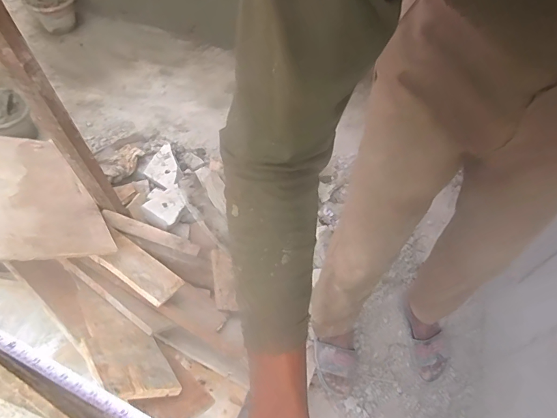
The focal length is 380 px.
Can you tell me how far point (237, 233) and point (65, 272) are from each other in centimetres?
88.2

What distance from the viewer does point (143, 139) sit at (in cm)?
161.7

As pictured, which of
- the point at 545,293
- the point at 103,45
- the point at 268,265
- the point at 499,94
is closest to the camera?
the point at 268,265

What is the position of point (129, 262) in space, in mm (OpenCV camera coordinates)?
(-397, 144, 1004)

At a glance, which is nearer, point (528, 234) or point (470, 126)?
point (470, 126)

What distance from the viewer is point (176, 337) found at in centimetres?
100.8

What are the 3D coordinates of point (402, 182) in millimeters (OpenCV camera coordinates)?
(192, -40, 592)

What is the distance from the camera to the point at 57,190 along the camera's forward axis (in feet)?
3.621

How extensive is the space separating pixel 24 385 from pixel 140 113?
1.209 meters

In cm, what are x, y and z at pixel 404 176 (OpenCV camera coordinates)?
(19.4, -4.9, 58.5)

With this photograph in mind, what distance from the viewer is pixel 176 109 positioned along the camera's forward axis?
1768mm

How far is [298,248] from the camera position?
0.329 m

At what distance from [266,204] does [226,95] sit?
1.586 meters

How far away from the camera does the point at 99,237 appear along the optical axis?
3.180 ft

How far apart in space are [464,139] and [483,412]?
89.5cm

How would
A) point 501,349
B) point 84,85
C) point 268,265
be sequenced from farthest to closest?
point 84,85 → point 501,349 → point 268,265

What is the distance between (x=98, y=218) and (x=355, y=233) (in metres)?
0.721

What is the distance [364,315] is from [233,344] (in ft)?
1.389

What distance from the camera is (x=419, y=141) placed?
0.552 metres

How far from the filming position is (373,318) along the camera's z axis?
1178 millimetres

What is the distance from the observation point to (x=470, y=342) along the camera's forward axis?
1.152m

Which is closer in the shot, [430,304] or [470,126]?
[470,126]
